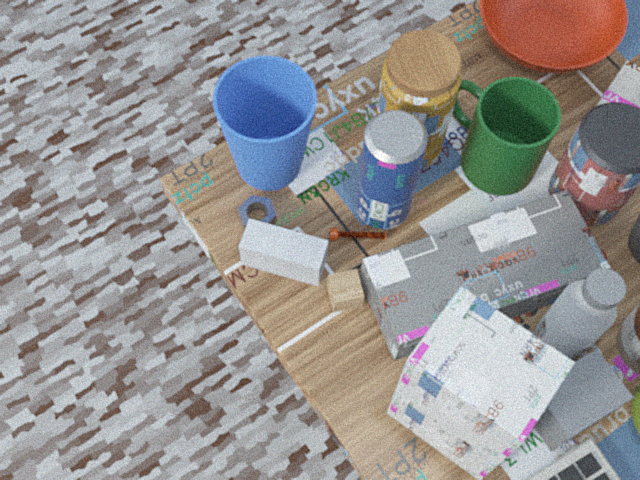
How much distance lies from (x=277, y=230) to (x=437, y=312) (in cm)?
16.2

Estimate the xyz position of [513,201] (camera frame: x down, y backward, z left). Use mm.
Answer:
(-38, -839, -190)

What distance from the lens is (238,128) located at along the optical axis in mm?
824

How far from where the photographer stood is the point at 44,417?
147.1cm

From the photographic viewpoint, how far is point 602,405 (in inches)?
27.42

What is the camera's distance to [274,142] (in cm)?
73.2

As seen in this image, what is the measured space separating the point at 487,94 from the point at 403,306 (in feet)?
0.712

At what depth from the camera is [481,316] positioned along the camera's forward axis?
0.617 meters

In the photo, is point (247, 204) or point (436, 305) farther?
point (247, 204)

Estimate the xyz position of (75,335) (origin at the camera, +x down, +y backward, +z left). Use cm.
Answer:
(17.2, -153.4, 44.0)

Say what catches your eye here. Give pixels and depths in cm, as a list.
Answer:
- cup (264,114): 83.2 cm
- mug (512,122): 85.0 cm

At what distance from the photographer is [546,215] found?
2.550 feet

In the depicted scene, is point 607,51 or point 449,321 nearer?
point 449,321

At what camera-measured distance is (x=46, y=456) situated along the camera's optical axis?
144.3cm

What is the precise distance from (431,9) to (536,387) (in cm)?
140.4

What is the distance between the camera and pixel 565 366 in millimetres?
603

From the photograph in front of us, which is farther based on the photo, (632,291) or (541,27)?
(541,27)

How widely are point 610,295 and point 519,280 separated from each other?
11.2cm
